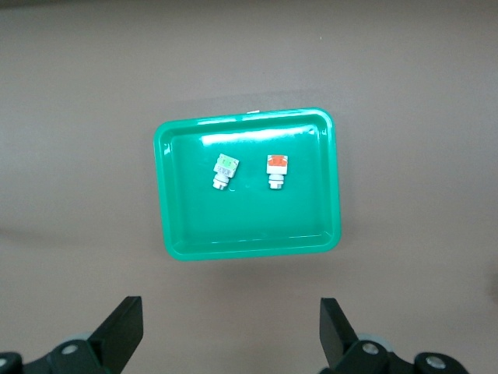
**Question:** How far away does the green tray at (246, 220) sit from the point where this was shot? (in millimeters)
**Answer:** Maybe 588 mm.

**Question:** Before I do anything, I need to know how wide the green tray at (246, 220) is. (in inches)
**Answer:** roughly 13.0 in

